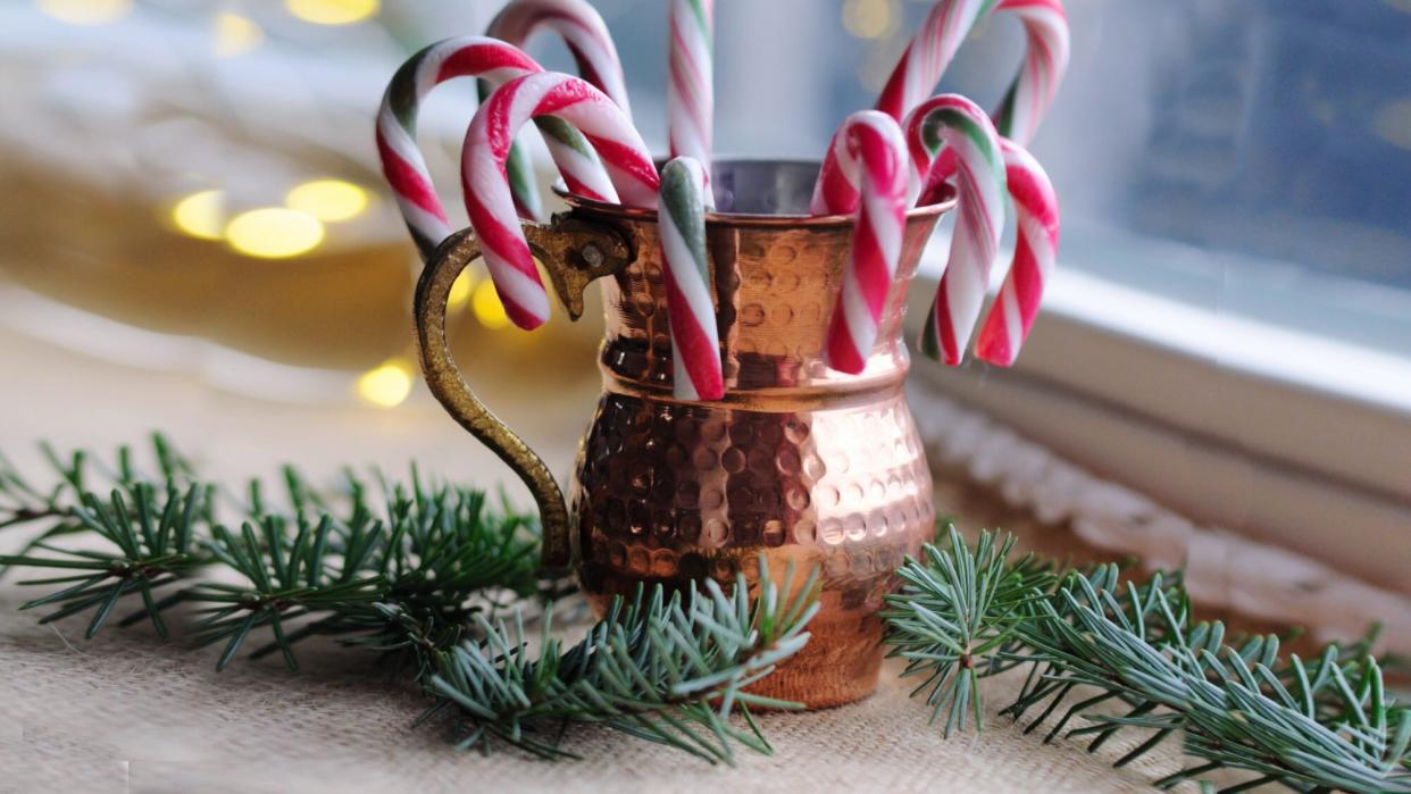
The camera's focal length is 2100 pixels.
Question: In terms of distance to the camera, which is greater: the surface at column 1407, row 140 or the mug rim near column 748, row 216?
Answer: surface at column 1407, row 140

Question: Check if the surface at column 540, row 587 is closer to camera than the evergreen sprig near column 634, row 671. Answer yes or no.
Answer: No.

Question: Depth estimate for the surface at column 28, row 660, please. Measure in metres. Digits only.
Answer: 0.440

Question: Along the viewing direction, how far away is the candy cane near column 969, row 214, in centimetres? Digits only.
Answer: 40.6

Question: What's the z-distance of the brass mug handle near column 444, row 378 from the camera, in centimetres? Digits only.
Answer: 42.6

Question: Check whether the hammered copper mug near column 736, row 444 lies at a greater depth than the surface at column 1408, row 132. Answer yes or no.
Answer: No.

